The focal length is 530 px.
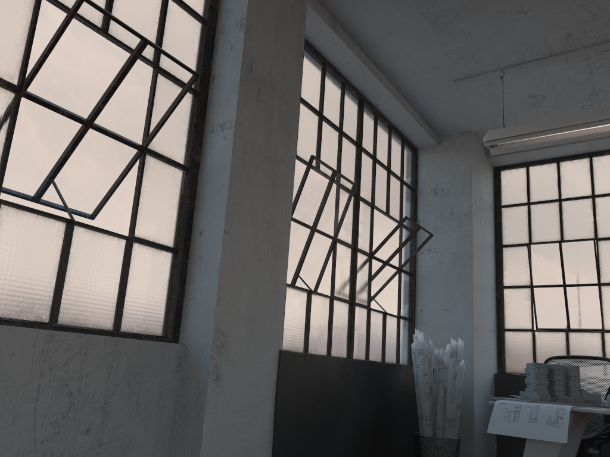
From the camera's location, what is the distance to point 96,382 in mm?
2191

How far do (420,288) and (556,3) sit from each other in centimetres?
272

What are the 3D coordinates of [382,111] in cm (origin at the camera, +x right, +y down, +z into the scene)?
(72, -121, 487)

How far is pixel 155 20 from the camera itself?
272cm

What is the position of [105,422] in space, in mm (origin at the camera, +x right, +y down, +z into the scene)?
(-836, 752, 2209)

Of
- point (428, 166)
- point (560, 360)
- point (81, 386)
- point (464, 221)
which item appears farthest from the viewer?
point (428, 166)

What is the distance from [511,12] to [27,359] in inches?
140

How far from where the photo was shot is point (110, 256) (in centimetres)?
238

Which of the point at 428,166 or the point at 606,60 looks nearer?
the point at 606,60

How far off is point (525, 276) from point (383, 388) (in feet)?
8.05

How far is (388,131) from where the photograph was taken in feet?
16.7

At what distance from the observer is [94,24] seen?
2.09 metres

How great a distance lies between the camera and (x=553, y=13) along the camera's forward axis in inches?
141

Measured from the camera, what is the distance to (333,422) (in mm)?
3336

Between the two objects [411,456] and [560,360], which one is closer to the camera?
[411,456]

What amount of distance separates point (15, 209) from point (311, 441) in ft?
6.71

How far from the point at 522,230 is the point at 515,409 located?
3.02 m

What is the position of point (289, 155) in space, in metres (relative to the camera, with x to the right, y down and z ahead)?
(-0.10, -0.53, 3.18)

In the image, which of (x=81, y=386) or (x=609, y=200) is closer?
(x=81, y=386)

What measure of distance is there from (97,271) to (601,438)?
13.5 ft

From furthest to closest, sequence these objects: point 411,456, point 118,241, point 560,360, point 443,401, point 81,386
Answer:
point 560,360 → point 411,456 → point 443,401 → point 118,241 → point 81,386

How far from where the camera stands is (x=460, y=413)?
4.74m

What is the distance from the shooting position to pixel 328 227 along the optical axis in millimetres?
3961
